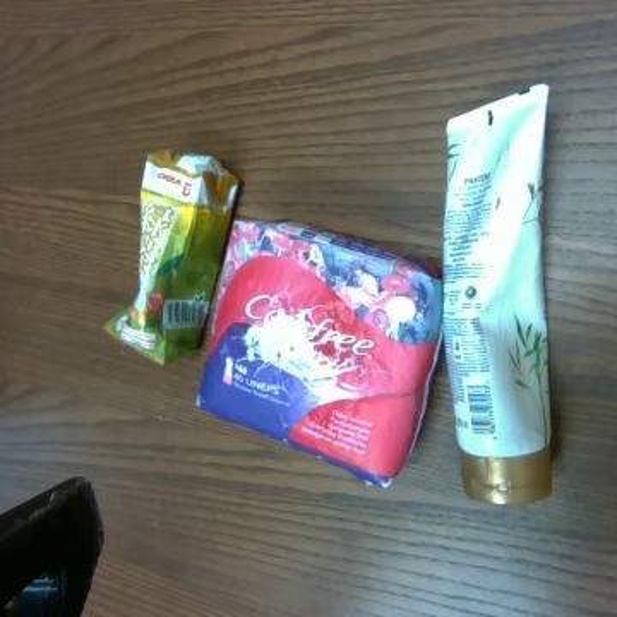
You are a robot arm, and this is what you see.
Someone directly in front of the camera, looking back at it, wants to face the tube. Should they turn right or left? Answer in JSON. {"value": "left"}
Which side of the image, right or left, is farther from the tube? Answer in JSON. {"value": "left"}
